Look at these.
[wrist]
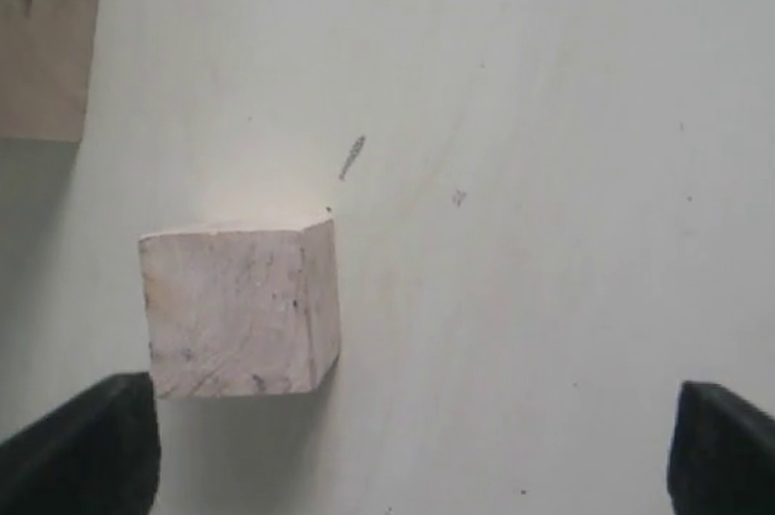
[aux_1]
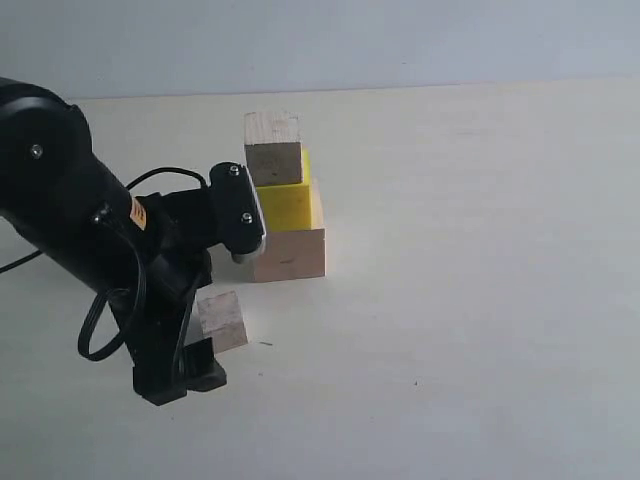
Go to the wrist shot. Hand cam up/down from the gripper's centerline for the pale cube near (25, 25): Up.
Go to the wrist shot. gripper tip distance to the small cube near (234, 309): 6.6 centimeters.
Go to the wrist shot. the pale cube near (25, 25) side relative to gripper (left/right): Left.
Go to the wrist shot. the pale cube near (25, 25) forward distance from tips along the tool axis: 7.9 centimeters.
